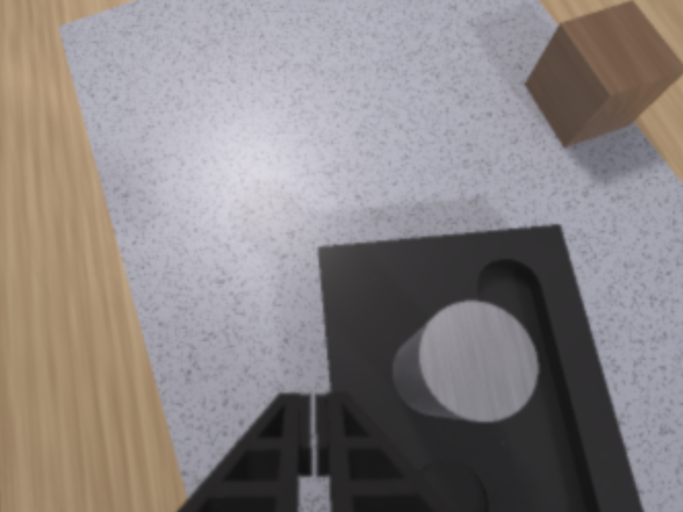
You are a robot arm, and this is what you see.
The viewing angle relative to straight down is 17°.
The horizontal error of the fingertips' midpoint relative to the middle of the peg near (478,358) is 0.044 m.
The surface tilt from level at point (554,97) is 90°.
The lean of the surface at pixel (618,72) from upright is 90°.
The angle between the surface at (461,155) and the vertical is 90°.
